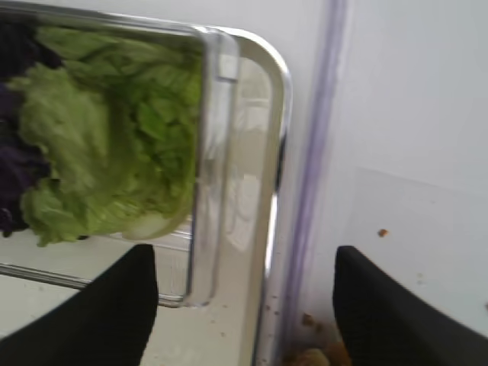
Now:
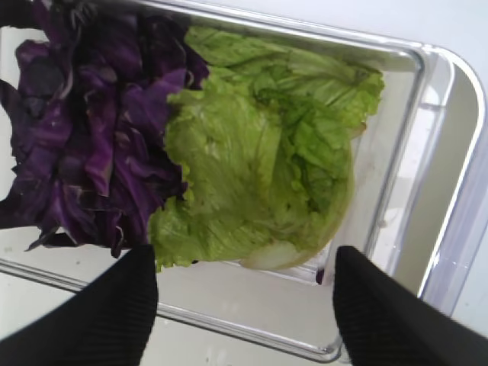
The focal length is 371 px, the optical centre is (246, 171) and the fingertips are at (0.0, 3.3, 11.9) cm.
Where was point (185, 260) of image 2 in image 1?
[71, 236]
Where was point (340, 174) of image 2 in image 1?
[179, 144]
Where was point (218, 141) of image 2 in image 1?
[62, 122]
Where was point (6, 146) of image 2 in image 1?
out of view
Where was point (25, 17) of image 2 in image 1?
out of view
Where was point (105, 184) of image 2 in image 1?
out of view
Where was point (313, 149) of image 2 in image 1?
[150, 124]
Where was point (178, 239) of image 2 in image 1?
[56, 216]
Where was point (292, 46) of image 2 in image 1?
[123, 37]
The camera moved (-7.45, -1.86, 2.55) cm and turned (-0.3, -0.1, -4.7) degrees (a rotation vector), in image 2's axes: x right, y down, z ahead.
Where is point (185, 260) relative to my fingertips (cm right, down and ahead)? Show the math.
Match in image 1: (71, 236)
Lens distortion: small
Without the rotation = (71, 236) rotated by (0.3, 0.1, 4.7) degrees = (67, 219)
Disparity in x = 67 - 185 = -118 px
Pixels from centre = 67 - 246 = -179 px
Depth = (focal length × move right - pixels from centre × move ahead) / disparity = (371 × (-7.45) - (-179) × 2.55) / (-118) = (-2763.95 - (-456.45)) / (-118) = -2307.5 / (-118) = 19.6 cm
Right of the camera = (x - centre x) × depth / focal length = (185 - 246) × 19.6 / 371 = -3.2 cm
Down from the camera = (y - centre y) × depth / focal length = (260 - 171) × 19.6 / 371 = 4.7 cm
From the fingertips = (right, down, depth) - fingertips = (-3.2, 4.7, 19.6) - (0.0, 3.3, 11.9) = (-3.2, 1.4, 7.7) cm
If I closed now, would that point be between the fingertips? no
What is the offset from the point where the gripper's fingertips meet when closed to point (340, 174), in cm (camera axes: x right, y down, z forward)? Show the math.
Match in image 1: (179, 144)
Lens distortion: small
Without the rotation = (179, 144) rotated by (0.3, 0.1, 4.7) degrees = (182, 137)
Disparity in x = 182 - 340 = -158 px
Pixels from centre = 182 - 246 = -64 px
Depth = (focal length × move right - pixels from centre × move ahead) / disparity = (371 × (-7.45) - (-64) × 2.55) / (-158) = (-2763.95 - (-163.2)) / (-158) = -2600.75 / (-158) = 16.5 cm
Right of the camera = (x - centre x) × depth / focal length = (340 - 246) × 16.5 / 371 = 4.2 cm
Down from the camera = (y - centre y) × depth / focal length = (174 - 171) × 16.5 / 371 = 0.1 cm
From the fingertips = (right, down, depth) - fingertips = (4.2, 0.1, 16.5) - (0.0, 3.3, 11.9) = (4.2, -3.2, 4.6) cm
If I closed now, would that point be between the fingertips? no
